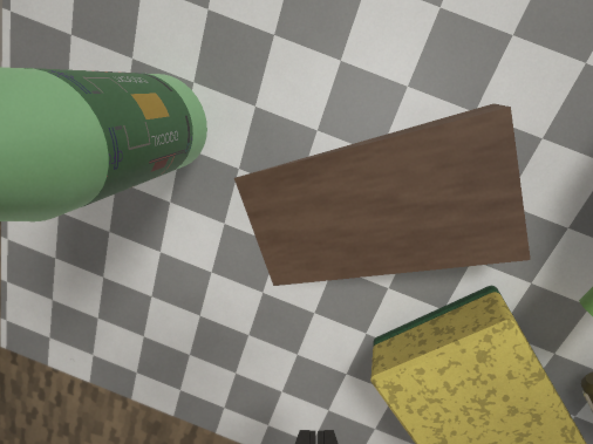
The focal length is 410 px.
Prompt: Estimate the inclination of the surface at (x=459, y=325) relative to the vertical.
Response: Roughly 0 deg

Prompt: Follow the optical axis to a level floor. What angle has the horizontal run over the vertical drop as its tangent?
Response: Roughly 22 deg

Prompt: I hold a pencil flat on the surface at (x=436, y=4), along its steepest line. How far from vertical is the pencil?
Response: Roughly 90 deg

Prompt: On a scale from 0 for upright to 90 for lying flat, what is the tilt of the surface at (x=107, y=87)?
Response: Roughly 0 deg

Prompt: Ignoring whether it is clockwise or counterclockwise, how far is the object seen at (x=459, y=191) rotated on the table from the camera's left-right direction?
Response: Roughly 18 deg

